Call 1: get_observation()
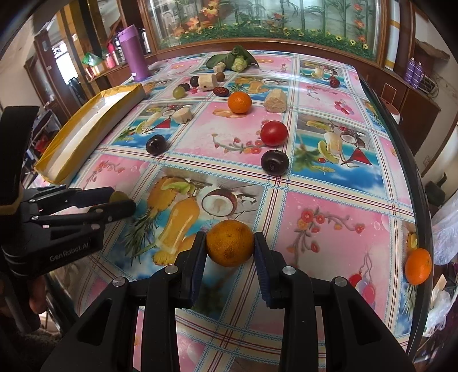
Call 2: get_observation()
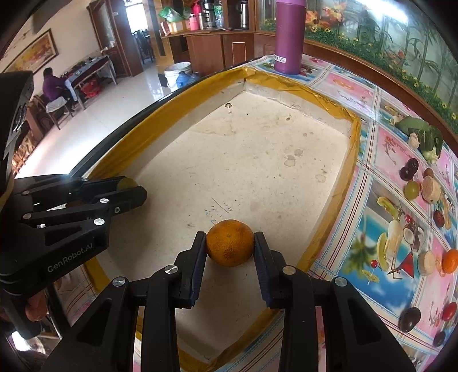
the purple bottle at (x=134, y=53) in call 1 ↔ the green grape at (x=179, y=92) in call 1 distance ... 352 mm
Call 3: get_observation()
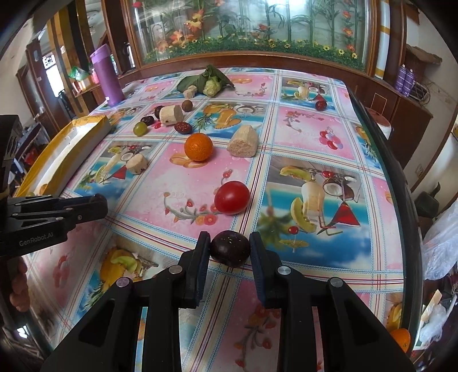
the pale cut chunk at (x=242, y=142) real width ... 33 mm
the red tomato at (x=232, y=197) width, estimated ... 32 mm
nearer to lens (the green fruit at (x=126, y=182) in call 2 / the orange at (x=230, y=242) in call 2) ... the orange
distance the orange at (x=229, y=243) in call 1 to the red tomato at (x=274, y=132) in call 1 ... 132 mm
